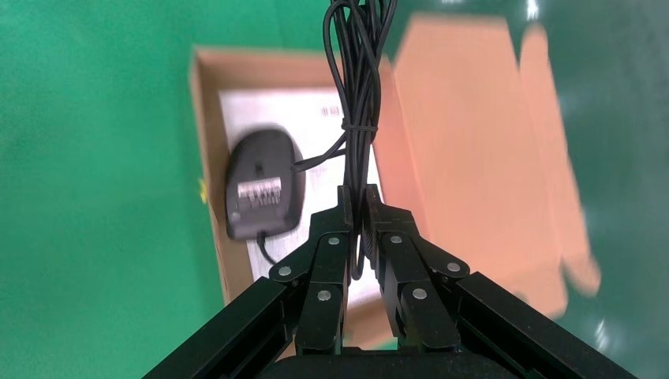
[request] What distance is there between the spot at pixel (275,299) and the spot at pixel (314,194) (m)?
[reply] approximately 0.238 m
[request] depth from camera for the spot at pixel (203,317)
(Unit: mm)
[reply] approximately 275 mm
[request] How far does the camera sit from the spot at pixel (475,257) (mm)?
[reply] approximately 331 mm
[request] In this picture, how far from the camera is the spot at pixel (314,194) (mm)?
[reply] approximately 327 mm
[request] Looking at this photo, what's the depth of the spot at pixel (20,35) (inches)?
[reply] approximately 9.7 in
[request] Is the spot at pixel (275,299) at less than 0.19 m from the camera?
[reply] yes
